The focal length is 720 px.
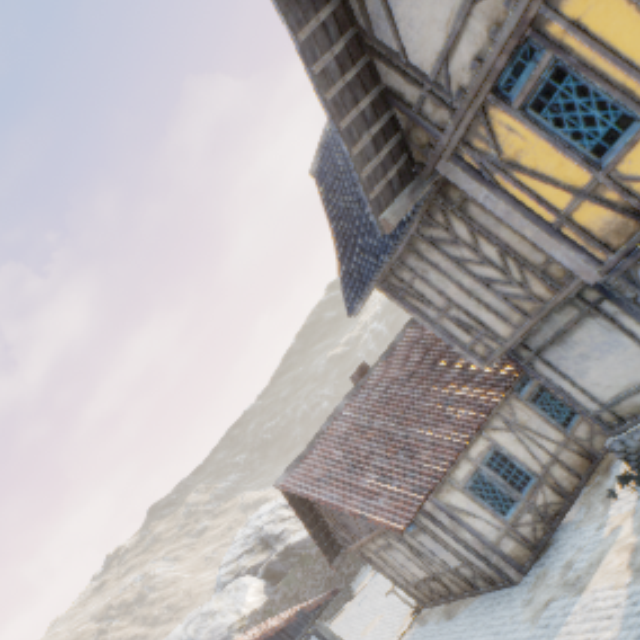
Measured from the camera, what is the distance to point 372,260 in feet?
51.0

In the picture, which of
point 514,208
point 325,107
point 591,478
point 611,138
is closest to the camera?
point 611,138

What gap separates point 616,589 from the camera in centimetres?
1290

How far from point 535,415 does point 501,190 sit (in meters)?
8.98

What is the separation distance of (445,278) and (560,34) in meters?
5.81

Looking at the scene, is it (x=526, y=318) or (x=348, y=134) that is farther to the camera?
(x=526, y=318)

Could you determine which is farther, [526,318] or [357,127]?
[526,318]

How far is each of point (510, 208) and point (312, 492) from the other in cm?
975

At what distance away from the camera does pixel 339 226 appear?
56.7 ft

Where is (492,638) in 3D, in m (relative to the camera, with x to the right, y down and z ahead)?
(3.86, 7.18, 15.64)

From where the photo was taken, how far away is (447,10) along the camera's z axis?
10.5m

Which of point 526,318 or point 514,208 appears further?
point 526,318

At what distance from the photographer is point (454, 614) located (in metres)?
19.1

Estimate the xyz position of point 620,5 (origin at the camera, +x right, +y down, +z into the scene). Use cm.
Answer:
(317, -324, 934)

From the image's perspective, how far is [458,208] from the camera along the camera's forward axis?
1375cm

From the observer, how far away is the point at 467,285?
14.9 m

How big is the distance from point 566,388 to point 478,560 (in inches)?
182

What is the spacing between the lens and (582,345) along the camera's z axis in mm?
15010

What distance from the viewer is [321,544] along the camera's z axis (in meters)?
21.1

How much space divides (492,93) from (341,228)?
264 inches

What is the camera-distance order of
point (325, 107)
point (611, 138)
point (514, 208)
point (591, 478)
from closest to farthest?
1. point (611, 138)
2. point (325, 107)
3. point (514, 208)
4. point (591, 478)

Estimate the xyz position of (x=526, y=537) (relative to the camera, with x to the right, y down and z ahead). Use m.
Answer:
(4.92, 5.34, 17.45)

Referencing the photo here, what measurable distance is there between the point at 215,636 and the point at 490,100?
32.8 m
